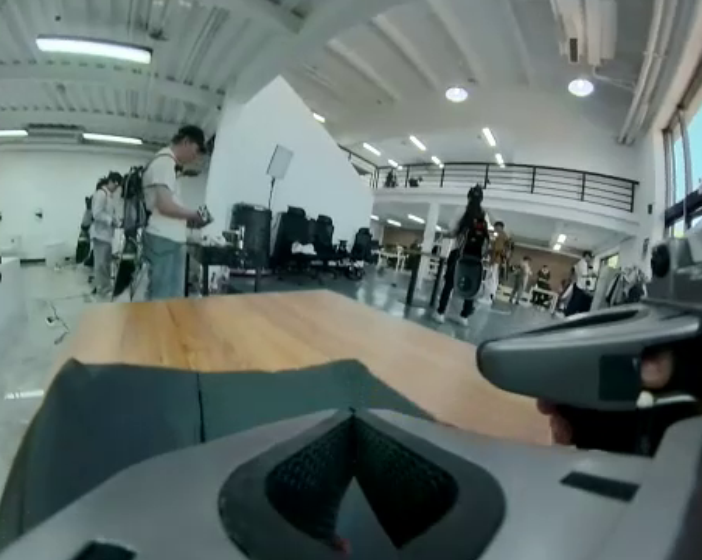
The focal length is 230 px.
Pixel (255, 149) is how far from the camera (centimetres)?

roughly 333.0 centimetres

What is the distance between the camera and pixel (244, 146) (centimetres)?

roughly 316.4 centimetres

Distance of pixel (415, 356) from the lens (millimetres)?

roughly 595 millimetres

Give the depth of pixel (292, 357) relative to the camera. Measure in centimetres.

roughly 48.7 centimetres

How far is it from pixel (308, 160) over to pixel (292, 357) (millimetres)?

roughly 4553 millimetres

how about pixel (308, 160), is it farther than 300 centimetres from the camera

yes

